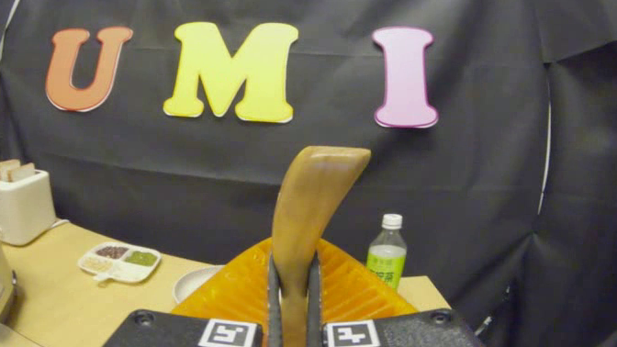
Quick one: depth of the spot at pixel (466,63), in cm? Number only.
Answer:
68.0
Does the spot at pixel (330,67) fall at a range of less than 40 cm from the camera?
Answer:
No.
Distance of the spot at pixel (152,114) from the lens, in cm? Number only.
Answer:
70.3
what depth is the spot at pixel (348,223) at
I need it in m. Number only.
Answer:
0.758
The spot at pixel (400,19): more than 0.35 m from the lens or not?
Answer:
Yes.
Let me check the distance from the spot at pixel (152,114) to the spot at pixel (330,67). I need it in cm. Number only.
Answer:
50.3
